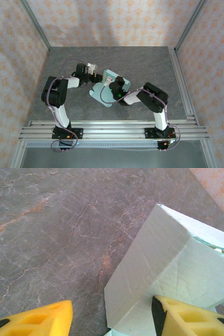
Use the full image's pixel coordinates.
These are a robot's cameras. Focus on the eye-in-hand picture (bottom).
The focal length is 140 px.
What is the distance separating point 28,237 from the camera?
0.445ft

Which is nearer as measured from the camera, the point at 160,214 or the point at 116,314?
the point at 160,214

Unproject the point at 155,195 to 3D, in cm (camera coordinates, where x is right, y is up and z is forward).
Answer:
(10.1, 12.6, 30.2)

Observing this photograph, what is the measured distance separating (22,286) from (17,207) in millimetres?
83

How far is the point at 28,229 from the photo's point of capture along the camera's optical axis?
0.139m

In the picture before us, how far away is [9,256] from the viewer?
0.121 metres

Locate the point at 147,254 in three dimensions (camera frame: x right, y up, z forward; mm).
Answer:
(25, -2, 92)

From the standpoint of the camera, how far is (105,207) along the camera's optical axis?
8.14 inches

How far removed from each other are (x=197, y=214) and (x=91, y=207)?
1.065 feet

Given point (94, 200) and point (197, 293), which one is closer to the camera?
point (197, 293)

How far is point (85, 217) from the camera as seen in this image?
18.0cm

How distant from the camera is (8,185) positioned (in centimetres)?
14.8

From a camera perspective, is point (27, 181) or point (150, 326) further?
point (27, 181)

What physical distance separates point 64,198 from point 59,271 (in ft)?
0.318

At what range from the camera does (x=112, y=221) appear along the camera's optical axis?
7.99 inches

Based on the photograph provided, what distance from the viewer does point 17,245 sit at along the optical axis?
0.128 metres

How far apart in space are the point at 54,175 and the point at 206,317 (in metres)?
0.218
